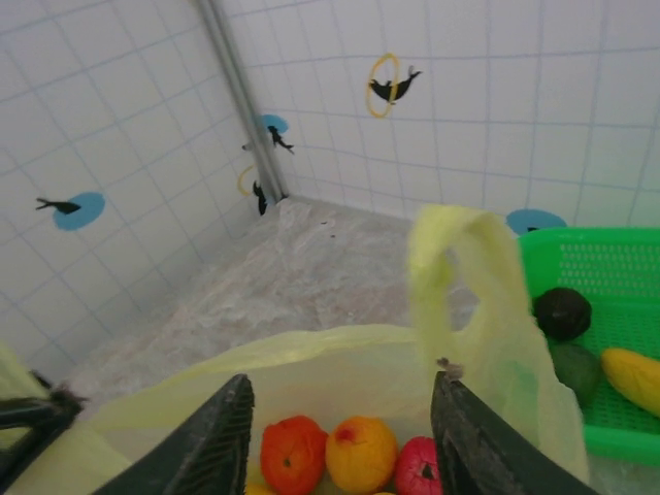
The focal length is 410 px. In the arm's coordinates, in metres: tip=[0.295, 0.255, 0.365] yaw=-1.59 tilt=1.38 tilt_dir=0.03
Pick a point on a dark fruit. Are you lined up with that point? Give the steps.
Dark fruit: pixel (562, 311)
Going straight down, the gripper lands: below the image
Offset right in the image ≈ 0.183 m
Offset up in the image ≈ 0.261 m
Image right, in the arm's axes = (cos(yaw), sin(yaw)) = (cos(-1.59), sin(-1.59)) = (-0.019, -1.000)
Image up, in the arm's axes = (-sin(yaw), cos(yaw)) = (1.000, -0.019)
Move = offset right · image right + offset up · image up = 0.183 · (-0.019, -1.000) + 0.261 · (1.000, -0.019) = (0.258, -0.188) m
New position = tip + move = (0.295, 0.255) + (0.258, -0.188) = (0.553, 0.067) m
Length of the move = √(0.258² + (-0.188)²) = 0.319 m
Lined up (within 0.02 m)? 0.319 ≥ 0.02, so no
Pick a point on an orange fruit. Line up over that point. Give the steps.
Orange fruit: pixel (361, 448)
Going straight down, the gripper lands: below the image
Offset right in the image ≈ -0.049 m
Offset up in the image ≈ 0.131 m
Image right, in the arm's axes = (cos(yaw), sin(yaw)) = (cos(-1.59), sin(-1.59)) = (-0.019, -1.000)
Image up, in the arm's axes = (-sin(yaw), cos(yaw)) = (1.000, -0.019)
Move = offset right · image right + offset up · image up = -0.049 · (-0.019, -1.000) + 0.131 · (1.000, -0.019) = (0.132, 0.047) m
New position = tip + move = (0.295, 0.255) + (0.132, 0.047) = (0.427, 0.302) m
Length of the move = √(0.132² + 0.047²) = 0.140 m
Lined up already (within 0.02 m)? 0.140 ≥ 0.02, so no
